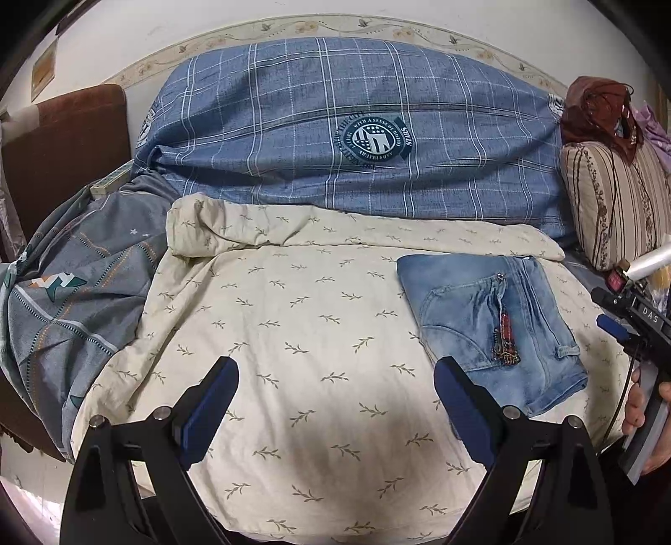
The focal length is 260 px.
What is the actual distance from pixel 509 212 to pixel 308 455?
590 mm

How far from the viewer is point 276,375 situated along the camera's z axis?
24.8cm

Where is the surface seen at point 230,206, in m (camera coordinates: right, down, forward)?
(-0.199, -0.158, 0.450)

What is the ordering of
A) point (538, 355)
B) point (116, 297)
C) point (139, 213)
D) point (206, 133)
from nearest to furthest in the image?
point (538, 355) → point (116, 297) → point (139, 213) → point (206, 133)

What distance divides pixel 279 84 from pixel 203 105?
0.549 ft

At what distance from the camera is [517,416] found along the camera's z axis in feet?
0.203

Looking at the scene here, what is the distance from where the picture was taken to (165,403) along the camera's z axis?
211 mm

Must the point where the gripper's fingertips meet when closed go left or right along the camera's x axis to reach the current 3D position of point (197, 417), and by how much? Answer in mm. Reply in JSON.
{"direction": "left", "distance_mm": 45}

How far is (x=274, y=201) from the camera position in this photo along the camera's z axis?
1.589ft

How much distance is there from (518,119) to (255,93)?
62.4 cm

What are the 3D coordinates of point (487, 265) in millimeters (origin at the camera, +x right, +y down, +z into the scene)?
(188, -28, 277)

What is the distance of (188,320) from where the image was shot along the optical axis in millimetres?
305

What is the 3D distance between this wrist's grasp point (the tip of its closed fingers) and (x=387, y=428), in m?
0.132

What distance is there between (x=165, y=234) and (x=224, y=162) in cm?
18.2

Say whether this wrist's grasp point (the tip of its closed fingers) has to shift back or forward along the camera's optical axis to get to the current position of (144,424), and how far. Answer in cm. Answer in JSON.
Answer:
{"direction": "back", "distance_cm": 7.2}

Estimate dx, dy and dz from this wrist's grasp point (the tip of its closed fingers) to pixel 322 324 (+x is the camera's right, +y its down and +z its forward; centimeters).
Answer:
(-1.3, 0.8, 16.9)

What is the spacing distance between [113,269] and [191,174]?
0.889ft

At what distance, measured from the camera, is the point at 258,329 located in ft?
0.959

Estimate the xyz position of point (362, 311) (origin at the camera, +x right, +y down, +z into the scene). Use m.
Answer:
(0.034, 0.028, 0.313)

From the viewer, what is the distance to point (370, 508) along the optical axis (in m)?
0.157

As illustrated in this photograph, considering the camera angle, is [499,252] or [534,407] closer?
[534,407]

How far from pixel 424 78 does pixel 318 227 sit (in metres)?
0.421

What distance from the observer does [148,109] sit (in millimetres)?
581

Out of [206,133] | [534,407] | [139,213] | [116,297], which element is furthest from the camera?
[206,133]

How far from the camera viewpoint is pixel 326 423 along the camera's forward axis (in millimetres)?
214

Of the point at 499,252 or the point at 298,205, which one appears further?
the point at 298,205
